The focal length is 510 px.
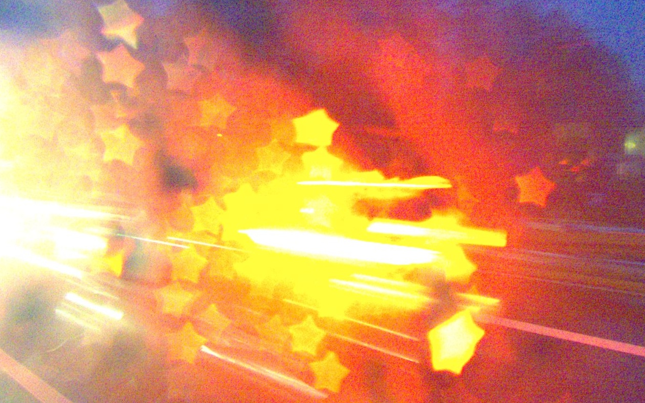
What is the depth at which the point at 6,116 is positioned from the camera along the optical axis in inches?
3131

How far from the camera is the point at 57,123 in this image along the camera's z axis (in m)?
52.9

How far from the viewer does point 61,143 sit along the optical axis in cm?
5257

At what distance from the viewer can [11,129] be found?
80.2 metres

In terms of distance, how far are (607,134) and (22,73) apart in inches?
3223

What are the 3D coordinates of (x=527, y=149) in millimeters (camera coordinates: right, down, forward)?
(9476, -2341, 22843)

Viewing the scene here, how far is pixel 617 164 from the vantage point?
165 feet

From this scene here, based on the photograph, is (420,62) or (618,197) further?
(618,197)

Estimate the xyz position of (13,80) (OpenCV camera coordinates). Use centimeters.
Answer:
(-4736, -1830, 8014)

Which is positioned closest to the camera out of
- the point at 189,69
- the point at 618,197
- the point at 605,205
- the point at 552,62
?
the point at 552,62

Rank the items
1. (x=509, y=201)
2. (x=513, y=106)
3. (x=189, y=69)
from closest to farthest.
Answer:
(x=513, y=106), (x=509, y=201), (x=189, y=69)

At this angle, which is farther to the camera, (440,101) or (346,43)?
(440,101)

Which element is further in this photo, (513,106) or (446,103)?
(446,103)

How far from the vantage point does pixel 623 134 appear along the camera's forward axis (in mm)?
55681

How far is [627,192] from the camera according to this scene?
6984 cm

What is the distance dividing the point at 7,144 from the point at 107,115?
132 feet

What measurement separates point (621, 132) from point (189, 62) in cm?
4347

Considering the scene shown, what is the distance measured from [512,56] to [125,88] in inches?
1770

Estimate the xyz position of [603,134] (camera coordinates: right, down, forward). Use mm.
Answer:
(26855, -6236, 46664)

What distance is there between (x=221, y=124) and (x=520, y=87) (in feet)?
79.3

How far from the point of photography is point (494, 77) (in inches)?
870

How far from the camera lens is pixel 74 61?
52509mm

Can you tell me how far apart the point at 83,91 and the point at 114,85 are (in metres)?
3.31
